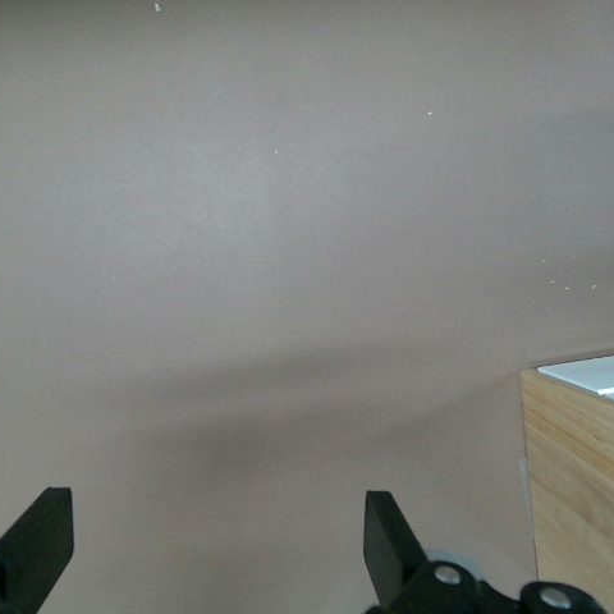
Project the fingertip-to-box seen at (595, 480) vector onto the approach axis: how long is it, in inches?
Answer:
11 inches
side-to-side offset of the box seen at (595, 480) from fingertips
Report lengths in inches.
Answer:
13 inches right
